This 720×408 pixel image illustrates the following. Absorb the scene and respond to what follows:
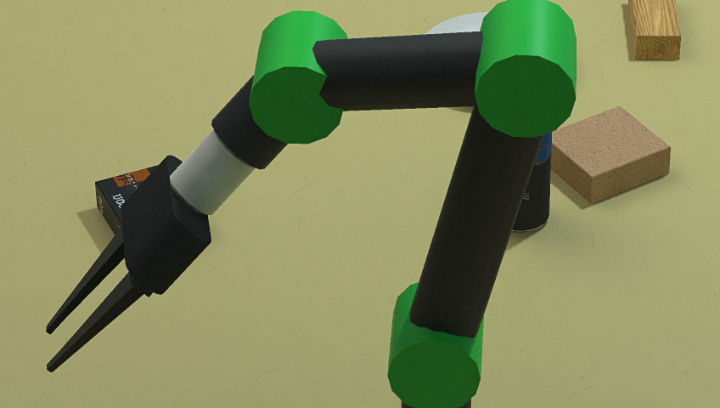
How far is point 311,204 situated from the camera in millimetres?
2469

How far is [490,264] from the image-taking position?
1.985 meters

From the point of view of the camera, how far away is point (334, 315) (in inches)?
92.13

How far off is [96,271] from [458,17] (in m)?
0.693

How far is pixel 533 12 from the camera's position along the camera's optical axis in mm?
1899

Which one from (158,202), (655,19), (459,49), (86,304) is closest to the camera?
(459,49)

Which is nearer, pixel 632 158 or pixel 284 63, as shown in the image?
pixel 284 63

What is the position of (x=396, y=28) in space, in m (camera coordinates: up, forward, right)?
(0.173, 2.701, 0.036)

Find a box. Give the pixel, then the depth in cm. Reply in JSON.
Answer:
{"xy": [608, 154], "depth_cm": 247.2}

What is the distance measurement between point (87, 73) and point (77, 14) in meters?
0.107

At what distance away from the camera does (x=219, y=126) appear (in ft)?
6.612

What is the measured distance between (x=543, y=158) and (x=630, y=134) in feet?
0.462

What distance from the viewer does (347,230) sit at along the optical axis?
2.436m

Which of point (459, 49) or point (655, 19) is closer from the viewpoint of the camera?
point (459, 49)

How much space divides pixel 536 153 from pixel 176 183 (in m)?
0.277

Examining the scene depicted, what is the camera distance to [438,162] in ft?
8.260

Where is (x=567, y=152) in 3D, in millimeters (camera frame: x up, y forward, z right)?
(46, 2475, 187)

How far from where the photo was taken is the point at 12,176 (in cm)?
251.0
